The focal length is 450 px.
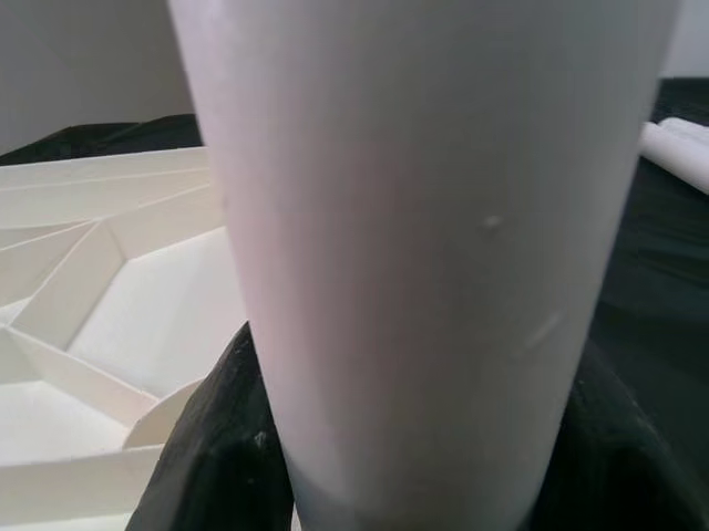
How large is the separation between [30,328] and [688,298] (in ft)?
1.051

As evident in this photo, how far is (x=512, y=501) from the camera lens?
0.191 ft

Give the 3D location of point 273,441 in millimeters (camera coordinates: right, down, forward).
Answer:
(-11, 25, 61)

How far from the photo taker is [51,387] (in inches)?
7.88

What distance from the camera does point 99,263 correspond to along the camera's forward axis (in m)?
0.268

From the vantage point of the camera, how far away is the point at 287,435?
0.060 meters

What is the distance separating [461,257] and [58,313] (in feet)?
0.812

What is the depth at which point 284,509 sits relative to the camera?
6.5 centimetres

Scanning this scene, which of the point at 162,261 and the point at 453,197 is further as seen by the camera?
the point at 162,261

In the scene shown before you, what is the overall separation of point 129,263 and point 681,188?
15.28 inches

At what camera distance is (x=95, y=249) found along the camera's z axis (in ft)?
0.886

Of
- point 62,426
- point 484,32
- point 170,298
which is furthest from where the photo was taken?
point 170,298

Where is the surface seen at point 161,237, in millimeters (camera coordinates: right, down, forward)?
(-128, -16, 293)

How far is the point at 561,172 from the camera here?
4.5 cm

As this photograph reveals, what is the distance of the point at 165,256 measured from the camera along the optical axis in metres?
0.286

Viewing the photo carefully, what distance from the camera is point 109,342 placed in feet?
0.724

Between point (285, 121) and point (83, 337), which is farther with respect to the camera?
point (83, 337)

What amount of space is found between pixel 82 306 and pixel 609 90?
26.8 cm

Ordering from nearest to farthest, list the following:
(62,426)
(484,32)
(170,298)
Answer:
(484,32)
(62,426)
(170,298)

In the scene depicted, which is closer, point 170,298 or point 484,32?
point 484,32

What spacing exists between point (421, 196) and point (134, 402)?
0.174m

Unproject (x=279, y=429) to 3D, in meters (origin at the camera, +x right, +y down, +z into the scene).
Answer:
(-0.010, 0.023, 0.061)

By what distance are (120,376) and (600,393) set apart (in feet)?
0.644
